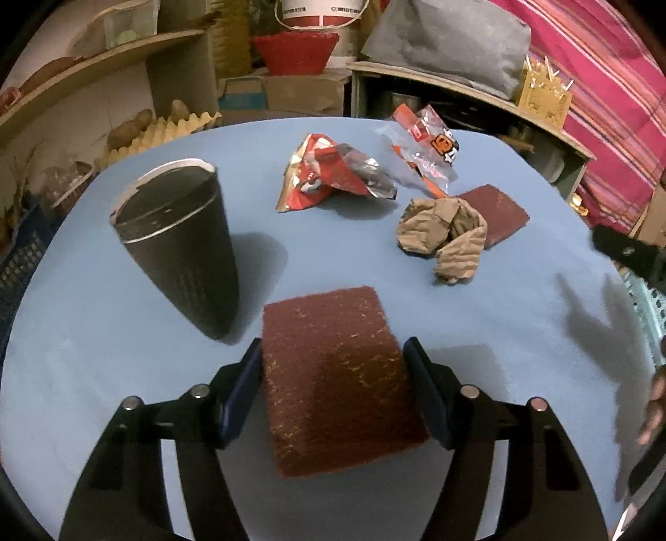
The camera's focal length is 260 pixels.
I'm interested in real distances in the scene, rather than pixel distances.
[INFO] Euclidean distance the spot at pixel (219, 249) to the spot at pixel (247, 455): 0.094 meters
[INFO] estimated depth of the spot at pixel (413, 474): 0.085 meters
[INFO] camera-to-spot at pixel (364, 178) distance: 0.154 meters
[INFO] the spot at pixel (219, 249) depth estimate: 0.105 meters
[INFO] d(the spot at pixel (166, 196), the spot at pixel (364, 178)): 0.115 meters
[INFO] estimated depth of the spot at pixel (247, 455): 0.089 meters
